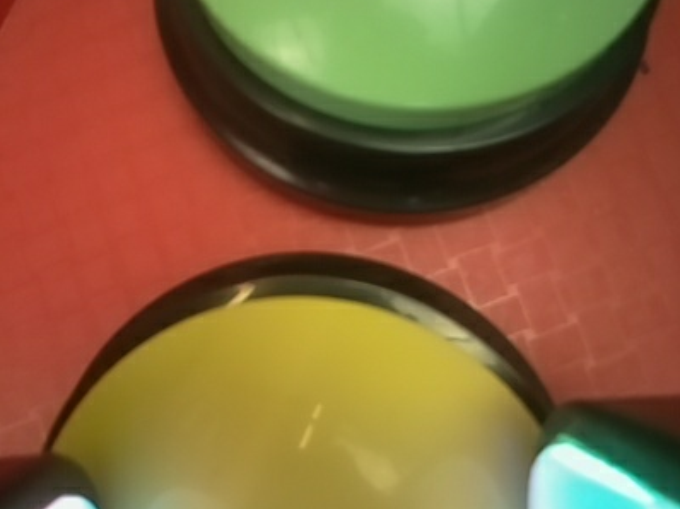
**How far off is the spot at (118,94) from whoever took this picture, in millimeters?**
It's about 101 mm away.

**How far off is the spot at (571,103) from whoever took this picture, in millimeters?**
It's about 80 mm away.

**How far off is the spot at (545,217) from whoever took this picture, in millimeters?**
It's about 100 mm away.

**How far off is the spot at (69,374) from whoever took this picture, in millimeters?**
It's about 95 mm away.

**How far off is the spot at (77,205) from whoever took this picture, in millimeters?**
It's about 98 mm away.

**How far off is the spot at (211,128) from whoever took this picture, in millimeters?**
It's about 92 mm away.

